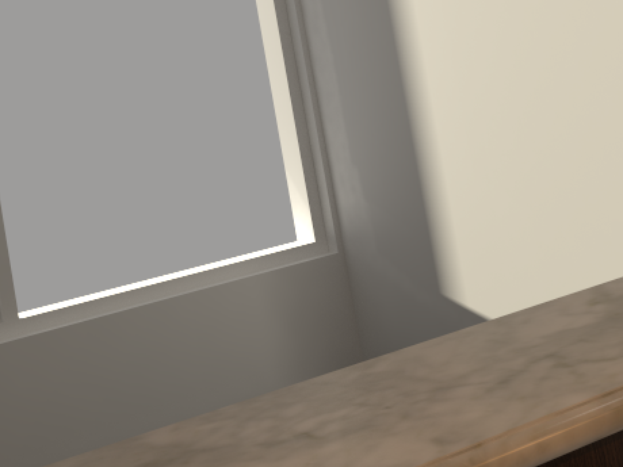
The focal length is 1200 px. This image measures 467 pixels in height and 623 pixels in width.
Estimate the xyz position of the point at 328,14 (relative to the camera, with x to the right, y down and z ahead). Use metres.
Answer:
(0.08, -0.98, 5.30)

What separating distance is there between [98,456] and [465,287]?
3.95 metres

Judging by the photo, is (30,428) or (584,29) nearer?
(584,29)

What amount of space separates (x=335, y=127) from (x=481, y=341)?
4260mm

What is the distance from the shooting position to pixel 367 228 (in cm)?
541

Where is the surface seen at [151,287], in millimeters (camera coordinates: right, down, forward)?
(-681, 224, 5157)

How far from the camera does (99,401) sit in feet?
16.3

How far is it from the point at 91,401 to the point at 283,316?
3.13 ft

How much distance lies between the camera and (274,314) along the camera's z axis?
5.42m

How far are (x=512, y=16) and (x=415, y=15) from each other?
0.57 m

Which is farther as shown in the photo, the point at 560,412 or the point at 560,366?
the point at 560,366

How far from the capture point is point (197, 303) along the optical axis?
520 centimetres

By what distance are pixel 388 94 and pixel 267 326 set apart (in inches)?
45.9

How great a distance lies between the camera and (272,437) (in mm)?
1030

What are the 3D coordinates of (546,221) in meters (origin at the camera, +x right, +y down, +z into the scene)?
(0.85, -0.05, 4.44)

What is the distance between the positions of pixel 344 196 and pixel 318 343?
0.66 m

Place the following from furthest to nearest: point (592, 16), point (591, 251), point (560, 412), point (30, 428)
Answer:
point (30, 428) → point (591, 251) → point (592, 16) → point (560, 412)

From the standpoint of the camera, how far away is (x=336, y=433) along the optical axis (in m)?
1.01

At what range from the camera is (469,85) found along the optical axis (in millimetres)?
4616

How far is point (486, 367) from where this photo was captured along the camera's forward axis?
3.72 ft

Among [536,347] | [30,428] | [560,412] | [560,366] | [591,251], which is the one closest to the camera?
[560,412]

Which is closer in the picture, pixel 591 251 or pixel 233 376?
pixel 591 251

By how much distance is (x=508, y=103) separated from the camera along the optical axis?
4.46m
